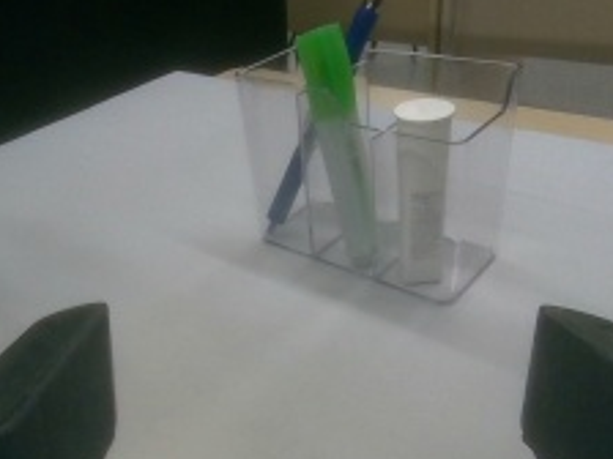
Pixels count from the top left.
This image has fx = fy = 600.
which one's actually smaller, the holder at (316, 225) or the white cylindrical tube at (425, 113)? white cylindrical tube
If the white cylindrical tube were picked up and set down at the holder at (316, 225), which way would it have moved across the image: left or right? left
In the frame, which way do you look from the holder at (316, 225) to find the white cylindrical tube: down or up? up
